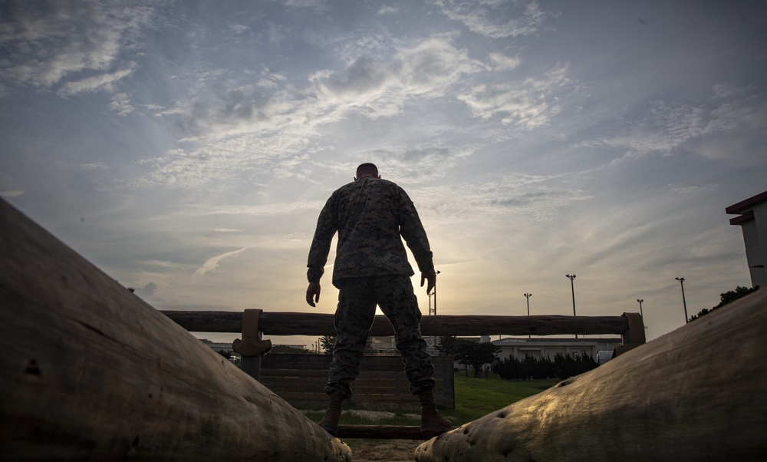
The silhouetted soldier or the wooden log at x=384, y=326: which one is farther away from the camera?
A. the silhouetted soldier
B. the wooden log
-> B
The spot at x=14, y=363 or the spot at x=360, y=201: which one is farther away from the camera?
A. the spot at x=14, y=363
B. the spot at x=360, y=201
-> B
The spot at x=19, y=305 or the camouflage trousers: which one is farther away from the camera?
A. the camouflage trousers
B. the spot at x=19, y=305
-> A
